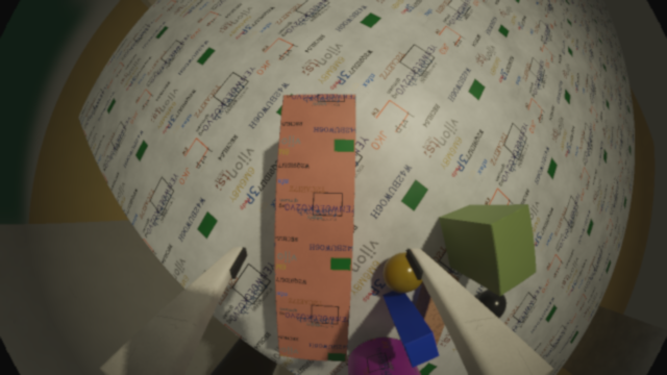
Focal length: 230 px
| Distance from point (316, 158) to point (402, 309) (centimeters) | 14.4 |
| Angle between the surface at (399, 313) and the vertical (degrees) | 0 |
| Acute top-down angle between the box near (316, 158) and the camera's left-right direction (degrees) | 88 |
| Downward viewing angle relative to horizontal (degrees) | 86 |
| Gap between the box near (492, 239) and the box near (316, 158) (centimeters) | 9.3 |
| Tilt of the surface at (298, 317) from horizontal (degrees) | 0 |
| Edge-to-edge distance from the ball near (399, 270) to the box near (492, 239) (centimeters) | 3.5 |
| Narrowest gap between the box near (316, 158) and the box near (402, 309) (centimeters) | 3.7 |
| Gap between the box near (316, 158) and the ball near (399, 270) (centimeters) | 3.2 |
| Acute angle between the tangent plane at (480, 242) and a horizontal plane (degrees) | 90 |
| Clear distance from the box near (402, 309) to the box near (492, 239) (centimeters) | 5.8 |
